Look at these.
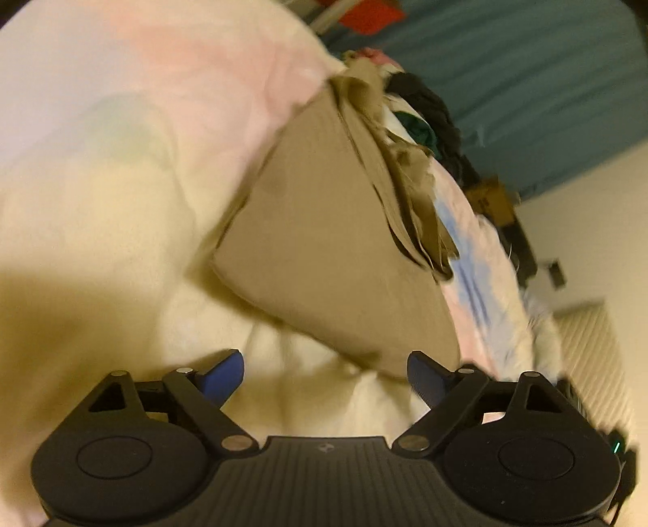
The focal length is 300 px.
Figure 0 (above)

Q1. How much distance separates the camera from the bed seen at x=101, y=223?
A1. 11.1 cm

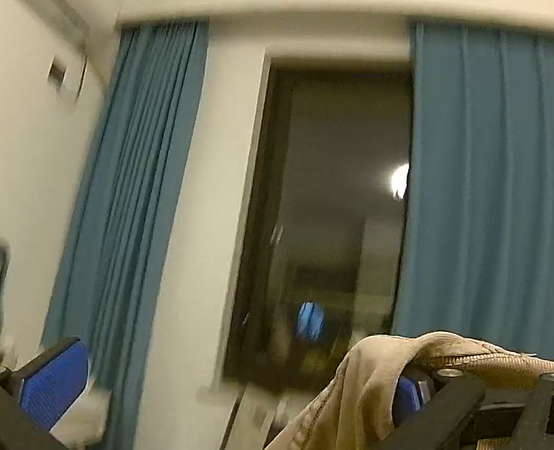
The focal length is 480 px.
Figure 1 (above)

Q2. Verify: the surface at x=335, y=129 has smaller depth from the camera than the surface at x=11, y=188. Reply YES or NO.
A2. NO

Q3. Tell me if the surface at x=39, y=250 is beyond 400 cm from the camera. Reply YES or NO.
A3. NO

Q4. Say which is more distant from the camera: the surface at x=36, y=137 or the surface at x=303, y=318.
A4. the surface at x=303, y=318

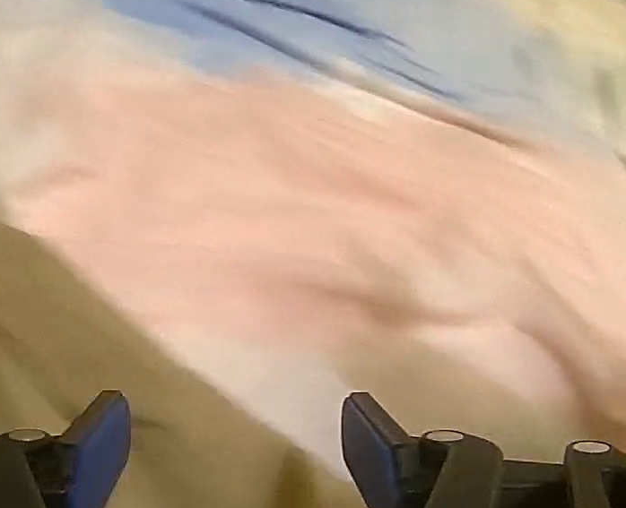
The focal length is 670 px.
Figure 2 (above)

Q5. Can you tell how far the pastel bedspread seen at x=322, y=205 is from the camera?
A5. 31.0 cm

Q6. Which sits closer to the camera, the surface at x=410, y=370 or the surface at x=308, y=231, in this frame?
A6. the surface at x=410, y=370

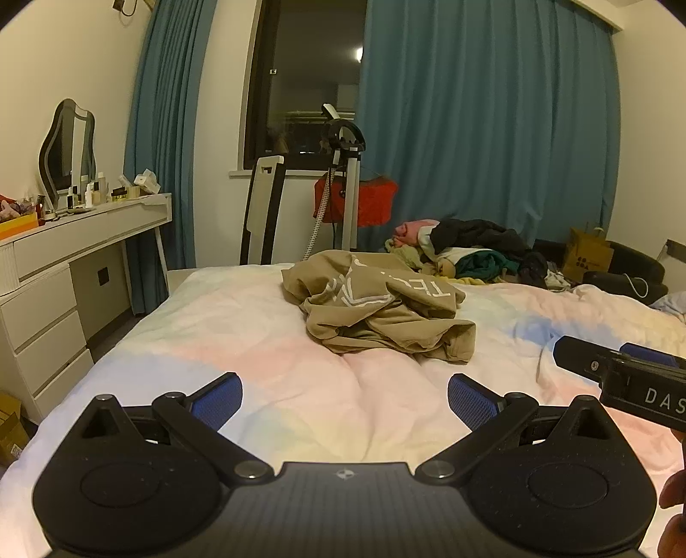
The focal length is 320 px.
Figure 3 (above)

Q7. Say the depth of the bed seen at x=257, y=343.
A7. 44.7 cm

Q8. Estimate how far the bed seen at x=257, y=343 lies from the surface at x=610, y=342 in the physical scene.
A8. 72.0 cm

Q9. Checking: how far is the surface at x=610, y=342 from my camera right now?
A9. 52.0 cm

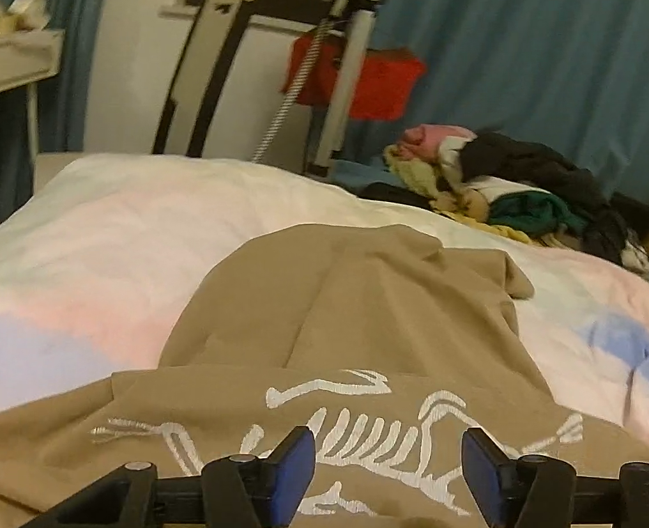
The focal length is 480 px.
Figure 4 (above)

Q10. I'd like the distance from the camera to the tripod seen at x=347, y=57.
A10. 101.9 cm

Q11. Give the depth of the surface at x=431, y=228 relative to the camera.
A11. 63.3 cm

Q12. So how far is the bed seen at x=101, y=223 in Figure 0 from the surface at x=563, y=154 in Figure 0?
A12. 228.8 cm

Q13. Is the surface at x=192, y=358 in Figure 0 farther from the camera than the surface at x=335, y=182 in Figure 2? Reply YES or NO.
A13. NO

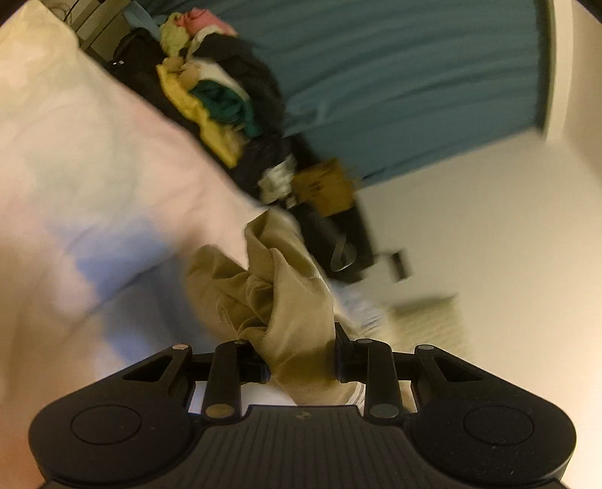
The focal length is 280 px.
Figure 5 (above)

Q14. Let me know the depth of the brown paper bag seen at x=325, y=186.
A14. 151.2 cm

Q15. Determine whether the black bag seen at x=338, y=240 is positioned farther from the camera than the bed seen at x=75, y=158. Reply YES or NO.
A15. YES

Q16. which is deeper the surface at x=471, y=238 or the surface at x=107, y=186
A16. the surface at x=471, y=238

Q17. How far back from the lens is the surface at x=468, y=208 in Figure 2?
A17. 33.3 cm

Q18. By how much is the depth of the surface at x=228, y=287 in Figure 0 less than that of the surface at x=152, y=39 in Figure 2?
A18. 24.3 cm

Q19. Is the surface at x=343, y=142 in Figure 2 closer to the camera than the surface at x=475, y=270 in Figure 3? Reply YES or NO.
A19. YES

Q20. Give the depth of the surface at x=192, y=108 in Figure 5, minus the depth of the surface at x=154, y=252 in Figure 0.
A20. 66.3 cm

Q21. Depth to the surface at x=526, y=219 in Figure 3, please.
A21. 160.0 cm

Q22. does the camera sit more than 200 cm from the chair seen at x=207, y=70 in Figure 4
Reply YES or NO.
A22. NO

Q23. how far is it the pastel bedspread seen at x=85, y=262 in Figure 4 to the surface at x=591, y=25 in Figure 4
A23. 174.4 cm

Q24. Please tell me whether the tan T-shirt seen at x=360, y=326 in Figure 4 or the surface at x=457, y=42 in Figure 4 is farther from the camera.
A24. the surface at x=457, y=42 in Figure 4

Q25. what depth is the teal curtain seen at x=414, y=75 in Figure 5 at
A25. 120.9 cm

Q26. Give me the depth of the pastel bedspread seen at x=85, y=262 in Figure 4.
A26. 35.9 cm

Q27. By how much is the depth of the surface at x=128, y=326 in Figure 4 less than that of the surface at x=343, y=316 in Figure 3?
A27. 14.2 cm

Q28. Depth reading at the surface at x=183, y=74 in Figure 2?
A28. 36.6 cm

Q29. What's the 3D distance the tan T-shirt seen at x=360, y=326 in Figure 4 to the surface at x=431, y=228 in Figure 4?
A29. 30.8 cm

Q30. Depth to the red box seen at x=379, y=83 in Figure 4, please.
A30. 120.0 cm

